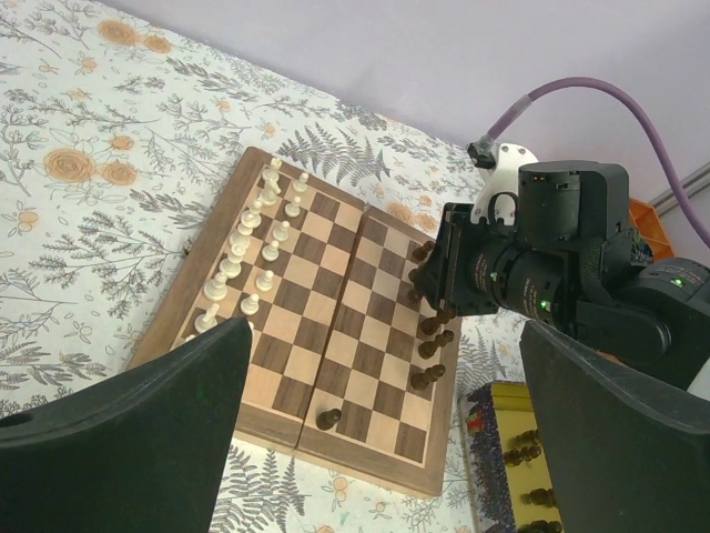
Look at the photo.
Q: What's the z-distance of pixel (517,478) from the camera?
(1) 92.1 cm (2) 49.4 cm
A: 2
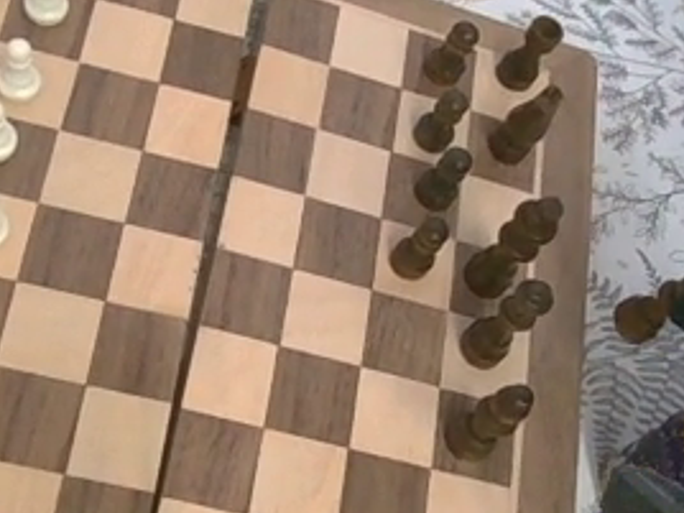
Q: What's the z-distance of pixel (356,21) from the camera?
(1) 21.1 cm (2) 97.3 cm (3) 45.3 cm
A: 3
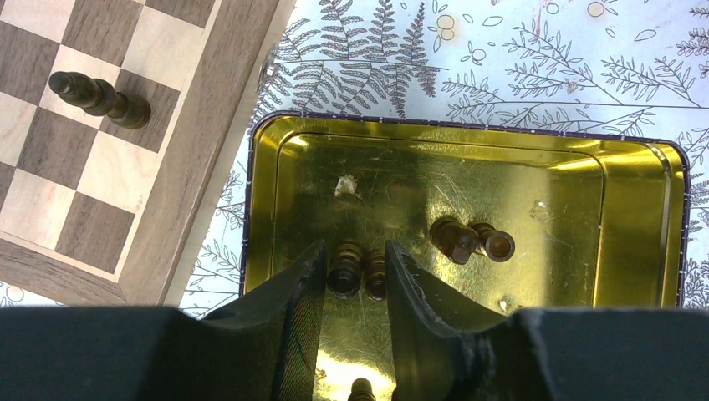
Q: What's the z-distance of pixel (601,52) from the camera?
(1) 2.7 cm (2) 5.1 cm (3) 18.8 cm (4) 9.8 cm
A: 3
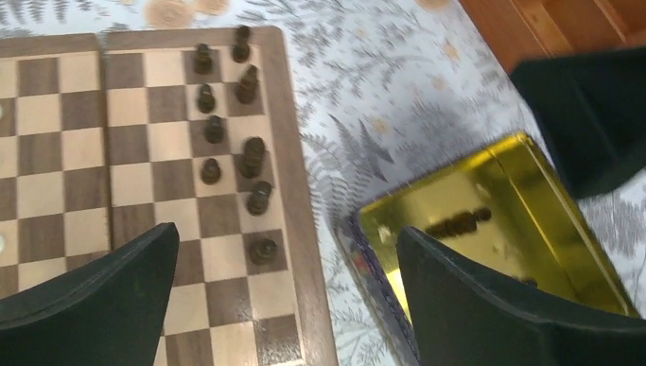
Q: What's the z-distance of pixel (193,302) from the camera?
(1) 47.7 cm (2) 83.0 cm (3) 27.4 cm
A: 3
